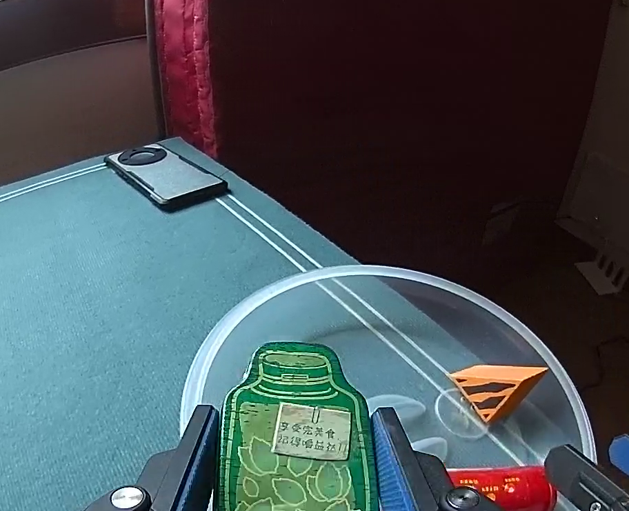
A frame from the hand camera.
Given the point at 461,72 and the point at 13,420, return the one farther from the camera. the point at 461,72
I'm trying to figure out how much farther back the point at 501,70 is than the point at 67,467. Any idea? approx. 64.3 cm
Depth comparison between the point at 370,247 and the point at 41,503: which is farther? the point at 370,247
What's the range from the camera to the point at 583,103? approx. 136.7 cm
